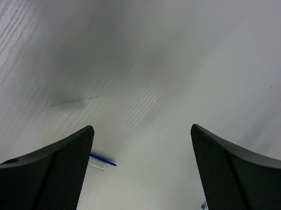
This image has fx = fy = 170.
<question>What's the as-the-crow-flies distance from point (126,201) to the table at (175,66)?
(A) 0.110 m (B) 0.056 m (C) 0.216 m (D) 0.028 m</question>
<answer>C</answer>
<question>How far off is point (228,167) from whoever took this picture?
(A) 0.167 m (B) 0.039 m (C) 0.345 m (D) 0.081 m</question>
<answer>D</answer>
<question>Point (23,108) or the blue pen cap at (98,161), which one's closer?
(A) point (23,108) (B) the blue pen cap at (98,161)</question>
<answer>A</answer>
<question>is point (23,12) more distant from the lens than the table at (175,66)
(A) No (B) Yes</question>
<answer>A</answer>
<question>Estimate the distance from the camera to point (126,201).
(A) 0.057 m (B) 0.267 m (C) 0.578 m (D) 0.123 m</question>
<answer>B</answer>
<question>Which of point (32,29) and point (270,11) is at the front, depth-wise?
(A) point (32,29) (B) point (270,11)</question>
<answer>A</answer>
